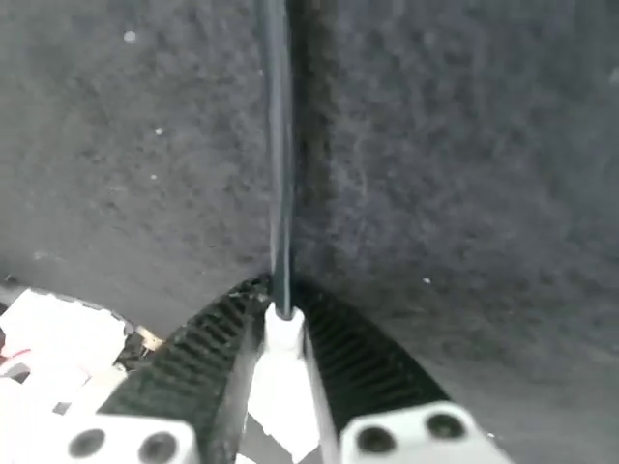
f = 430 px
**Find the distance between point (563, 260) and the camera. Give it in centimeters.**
8.0 cm

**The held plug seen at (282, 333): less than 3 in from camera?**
Nope

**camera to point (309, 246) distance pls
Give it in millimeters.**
105 mm

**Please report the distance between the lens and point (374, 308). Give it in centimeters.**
11.4 cm

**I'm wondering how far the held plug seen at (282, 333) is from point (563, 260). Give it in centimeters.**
6.8 cm

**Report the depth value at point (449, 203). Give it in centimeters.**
7.9 cm

